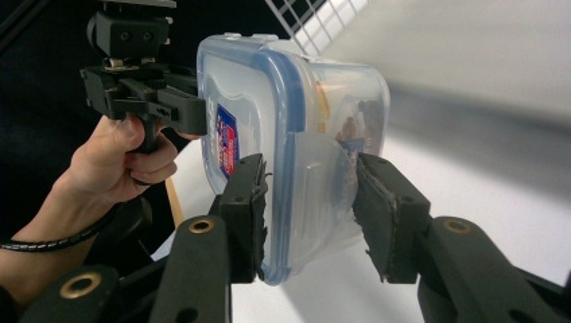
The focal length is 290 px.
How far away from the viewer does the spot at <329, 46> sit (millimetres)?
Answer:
386 millimetres
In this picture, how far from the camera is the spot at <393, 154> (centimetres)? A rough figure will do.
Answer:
24 centimetres
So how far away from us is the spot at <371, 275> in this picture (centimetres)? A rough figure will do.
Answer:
19 centimetres
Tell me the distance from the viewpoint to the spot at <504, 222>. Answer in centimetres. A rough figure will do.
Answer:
16 centimetres
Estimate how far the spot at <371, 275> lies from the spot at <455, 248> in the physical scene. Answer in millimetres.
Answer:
145 millimetres
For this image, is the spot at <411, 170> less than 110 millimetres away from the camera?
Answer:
no
